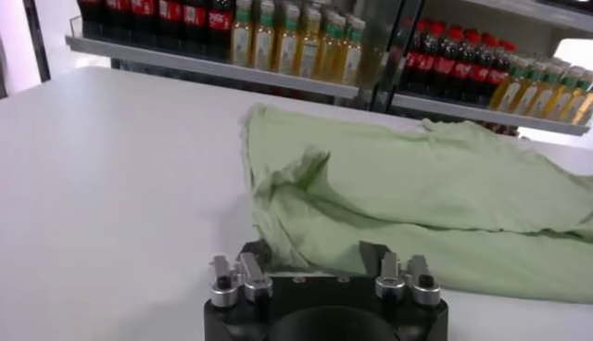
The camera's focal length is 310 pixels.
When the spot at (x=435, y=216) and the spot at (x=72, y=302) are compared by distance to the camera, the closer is the spot at (x=72, y=302).
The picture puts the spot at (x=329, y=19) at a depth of 95.7 cm.
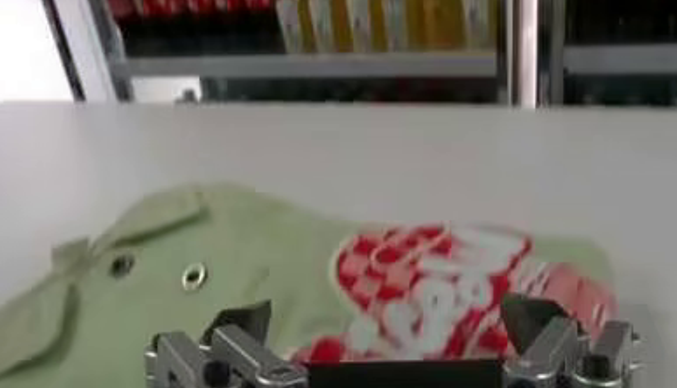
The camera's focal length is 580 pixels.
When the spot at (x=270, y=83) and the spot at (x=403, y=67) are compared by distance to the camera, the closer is the spot at (x=403, y=67).
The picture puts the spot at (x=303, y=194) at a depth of 43.5 cm.
